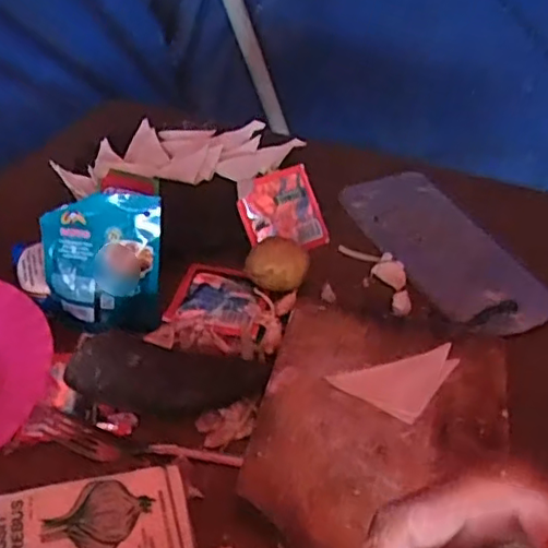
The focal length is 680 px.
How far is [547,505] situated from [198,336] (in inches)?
13.21

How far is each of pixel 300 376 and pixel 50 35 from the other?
2.999 feet

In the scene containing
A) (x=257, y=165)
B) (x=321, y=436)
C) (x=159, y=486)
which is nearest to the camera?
(x=159, y=486)

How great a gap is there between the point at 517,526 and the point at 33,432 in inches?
13.04

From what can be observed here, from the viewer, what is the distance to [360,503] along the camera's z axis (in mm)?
426

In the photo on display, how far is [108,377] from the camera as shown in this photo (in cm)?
45.8

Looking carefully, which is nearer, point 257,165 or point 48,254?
point 48,254

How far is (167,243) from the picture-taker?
0.636 meters

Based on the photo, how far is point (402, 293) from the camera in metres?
0.578

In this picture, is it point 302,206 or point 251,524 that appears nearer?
point 251,524

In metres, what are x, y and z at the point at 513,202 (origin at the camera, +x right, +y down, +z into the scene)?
(0.249, -0.075, 0.723)

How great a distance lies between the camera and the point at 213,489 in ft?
1.453

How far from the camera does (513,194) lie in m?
0.740

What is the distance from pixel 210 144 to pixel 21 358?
1.128 ft

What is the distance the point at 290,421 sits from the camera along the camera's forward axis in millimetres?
467

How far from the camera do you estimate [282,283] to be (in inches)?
22.53

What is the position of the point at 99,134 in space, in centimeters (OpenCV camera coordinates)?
(-19.3, -15.4, 74.0)

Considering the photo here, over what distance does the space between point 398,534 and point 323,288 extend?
0.358m

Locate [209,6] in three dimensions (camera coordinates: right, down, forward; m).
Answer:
(-0.127, -0.525, 1.309)

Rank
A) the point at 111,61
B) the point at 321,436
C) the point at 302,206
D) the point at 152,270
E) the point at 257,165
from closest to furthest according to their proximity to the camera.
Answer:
1. the point at 321,436
2. the point at 152,270
3. the point at 302,206
4. the point at 257,165
5. the point at 111,61

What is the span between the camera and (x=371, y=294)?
23.13 inches

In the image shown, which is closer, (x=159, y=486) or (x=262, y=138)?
(x=159, y=486)

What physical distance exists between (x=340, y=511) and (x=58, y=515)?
0.165m
